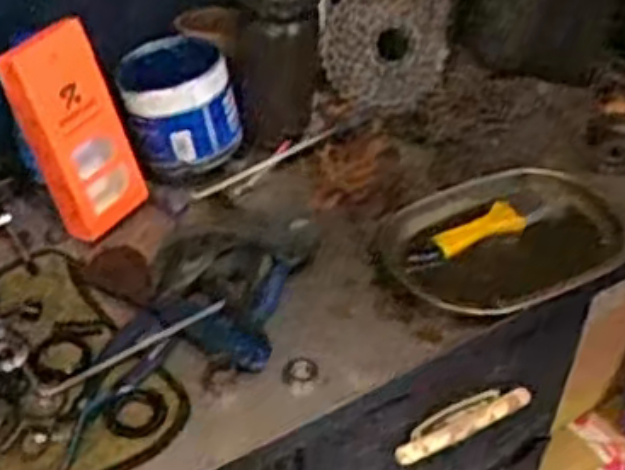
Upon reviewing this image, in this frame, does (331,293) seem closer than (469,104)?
Yes

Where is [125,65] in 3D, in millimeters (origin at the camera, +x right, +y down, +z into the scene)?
(-182, -165, 1014)

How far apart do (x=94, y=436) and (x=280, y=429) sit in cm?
13.9

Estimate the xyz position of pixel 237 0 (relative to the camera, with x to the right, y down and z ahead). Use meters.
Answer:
(-0.069, -0.213, 0.957)

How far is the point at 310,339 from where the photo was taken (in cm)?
83.7

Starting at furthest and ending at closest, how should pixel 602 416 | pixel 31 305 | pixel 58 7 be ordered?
pixel 602 416
pixel 58 7
pixel 31 305

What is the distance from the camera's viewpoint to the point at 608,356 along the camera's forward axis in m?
1.21

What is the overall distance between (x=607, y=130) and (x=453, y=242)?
8.37 inches

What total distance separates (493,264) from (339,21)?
0.29 m

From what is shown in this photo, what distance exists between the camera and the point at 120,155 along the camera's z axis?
93.9 cm

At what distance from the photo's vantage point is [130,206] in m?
0.95

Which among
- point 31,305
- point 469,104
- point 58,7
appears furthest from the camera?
point 469,104

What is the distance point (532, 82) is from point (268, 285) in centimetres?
41.4

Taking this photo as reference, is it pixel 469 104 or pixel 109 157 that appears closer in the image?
pixel 109 157

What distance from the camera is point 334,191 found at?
39.25 inches

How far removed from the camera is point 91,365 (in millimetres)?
820

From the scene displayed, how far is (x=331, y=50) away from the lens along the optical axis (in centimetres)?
104.7

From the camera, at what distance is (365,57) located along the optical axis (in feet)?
3.51

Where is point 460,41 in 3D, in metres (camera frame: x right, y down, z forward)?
(0.151, -0.198, 1.107)

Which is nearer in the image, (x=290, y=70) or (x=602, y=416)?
(x=290, y=70)

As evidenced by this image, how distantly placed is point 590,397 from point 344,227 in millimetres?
459

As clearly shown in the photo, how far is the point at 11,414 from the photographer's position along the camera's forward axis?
30.68 inches

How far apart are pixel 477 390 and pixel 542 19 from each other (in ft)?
1.31
